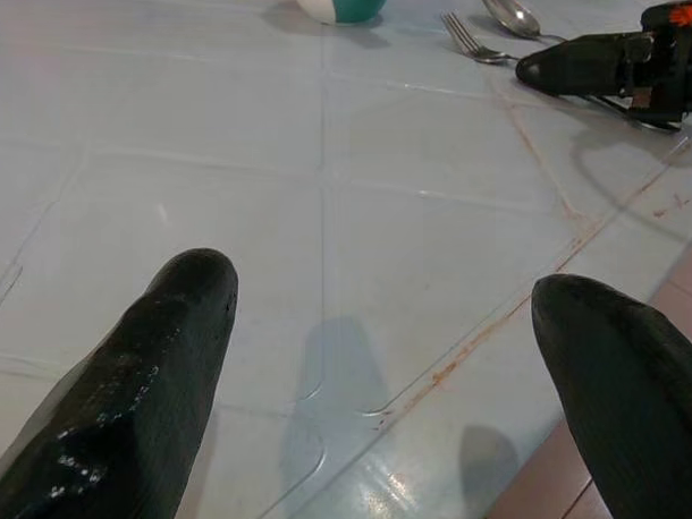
Operator: Report the depth value at the surface at (98, 362).
a. 6.3 cm
b. 10.3 cm
Robot: a
Operator: So how far away from us is the surface at (478, 36) in this picture?
a. 13.1 cm
b. 21.2 cm
c. 8.1 cm
d. 34.4 cm
Robot: d
Operator: How much farther than the surface at (241, 184) is the surface at (602, 59) from the camera?
a. 9.5 cm
b. 4.7 cm
c. 2.3 cm
d. 1.1 cm
Robot: b
Operator: Distance from camera: which is greater, the surface at (532, 11) or the surface at (306, 324)?
a. the surface at (306, 324)
b. the surface at (532, 11)
Robot: b
